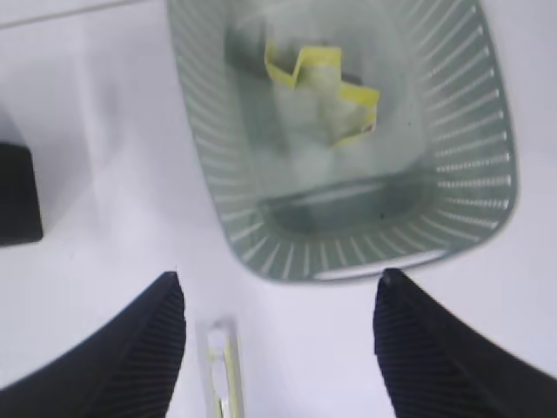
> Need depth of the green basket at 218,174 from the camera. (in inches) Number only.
11
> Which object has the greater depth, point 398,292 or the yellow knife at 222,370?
yellow knife at 222,370
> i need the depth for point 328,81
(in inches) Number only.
12
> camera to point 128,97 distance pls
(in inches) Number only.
12
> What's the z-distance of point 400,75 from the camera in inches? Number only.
12
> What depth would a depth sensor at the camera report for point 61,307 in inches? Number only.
12
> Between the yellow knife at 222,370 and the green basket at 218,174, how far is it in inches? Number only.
5
